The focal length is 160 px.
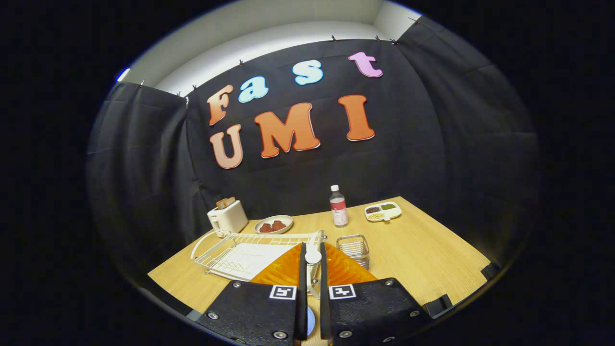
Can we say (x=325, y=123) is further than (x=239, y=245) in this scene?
Yes

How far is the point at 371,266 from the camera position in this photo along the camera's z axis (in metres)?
0.32

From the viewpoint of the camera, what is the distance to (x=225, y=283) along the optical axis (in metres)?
0.30

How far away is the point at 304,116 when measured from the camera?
0.79 metres

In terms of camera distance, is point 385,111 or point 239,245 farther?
point 385,111

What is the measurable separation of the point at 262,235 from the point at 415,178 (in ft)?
2.77

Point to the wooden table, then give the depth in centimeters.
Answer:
(423, 254), 29.0 centimeters

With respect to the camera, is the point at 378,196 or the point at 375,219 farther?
the point at 378,196

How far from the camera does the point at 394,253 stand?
343 mm

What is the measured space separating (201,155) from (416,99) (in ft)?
4.92

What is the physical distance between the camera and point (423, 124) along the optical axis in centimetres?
69.5

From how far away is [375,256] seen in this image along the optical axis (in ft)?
1.18

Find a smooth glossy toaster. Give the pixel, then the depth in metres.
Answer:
[227,218], 0.616 metres

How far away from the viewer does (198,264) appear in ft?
1.06

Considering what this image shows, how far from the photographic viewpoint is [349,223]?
600 millimetres

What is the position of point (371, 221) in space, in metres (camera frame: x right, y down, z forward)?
(0.235, 0.190, 0.571)

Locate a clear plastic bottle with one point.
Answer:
[338, 207]

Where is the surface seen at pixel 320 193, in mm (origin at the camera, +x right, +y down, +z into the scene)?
(47, 88, 858)

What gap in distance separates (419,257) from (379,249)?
0.13 metres

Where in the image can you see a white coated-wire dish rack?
[226, 250]

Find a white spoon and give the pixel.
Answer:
(313,257)

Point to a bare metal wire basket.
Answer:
[354,249]

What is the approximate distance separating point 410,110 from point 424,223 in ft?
2.33
